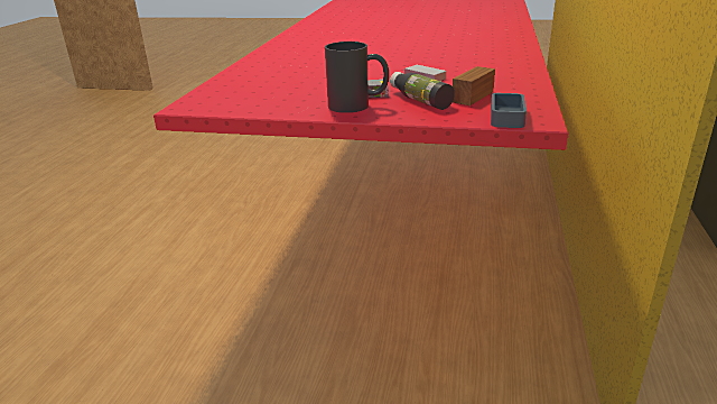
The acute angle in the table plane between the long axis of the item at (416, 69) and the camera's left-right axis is 46°.
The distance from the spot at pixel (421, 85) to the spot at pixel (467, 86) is 8 cm.
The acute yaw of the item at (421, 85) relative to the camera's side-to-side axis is 56°.
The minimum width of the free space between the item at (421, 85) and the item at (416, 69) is 7 cm.
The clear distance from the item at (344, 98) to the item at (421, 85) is 4 cm.
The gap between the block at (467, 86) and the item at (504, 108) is 4 cm.
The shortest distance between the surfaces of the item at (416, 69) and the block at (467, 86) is 8 cm.
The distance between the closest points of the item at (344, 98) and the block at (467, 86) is 11 cm.
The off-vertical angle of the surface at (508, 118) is 1°.
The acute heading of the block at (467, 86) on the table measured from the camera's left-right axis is 54°.
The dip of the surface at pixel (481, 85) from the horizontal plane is 90°.
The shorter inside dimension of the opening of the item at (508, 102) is 4 cm.
